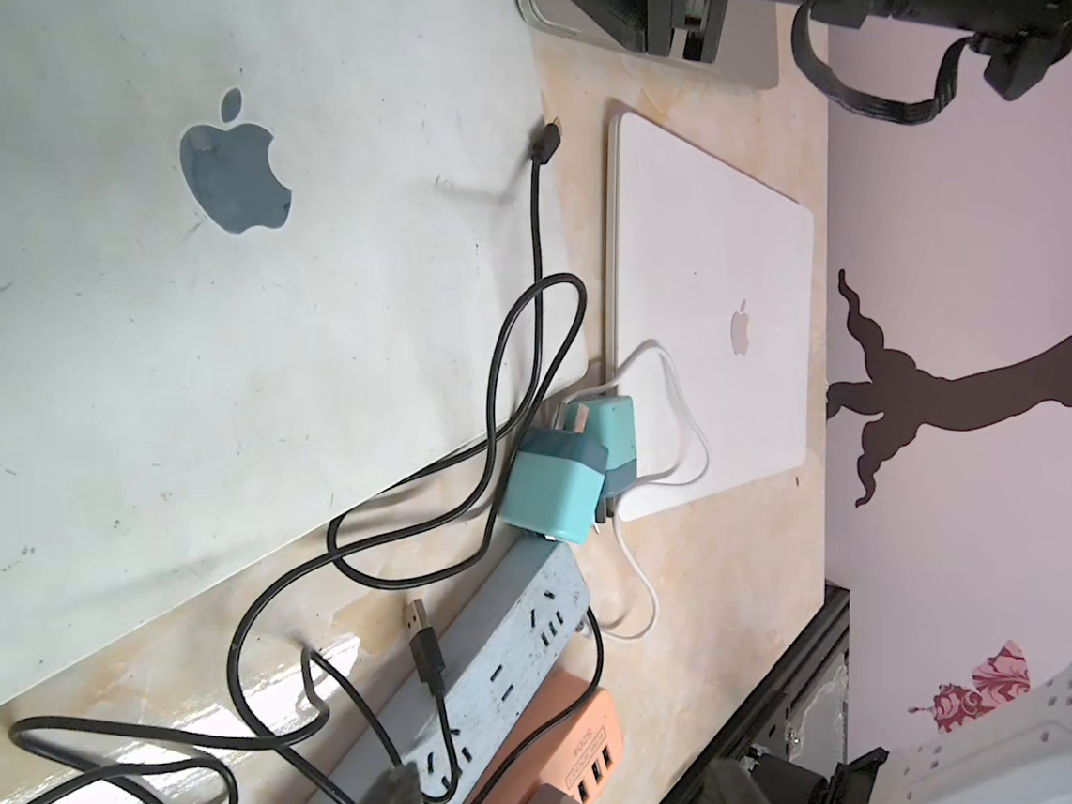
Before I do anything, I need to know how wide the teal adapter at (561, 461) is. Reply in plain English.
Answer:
Probably around 0.044 m.
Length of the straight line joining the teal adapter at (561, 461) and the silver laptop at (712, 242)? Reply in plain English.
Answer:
I'd say 0.220 m.
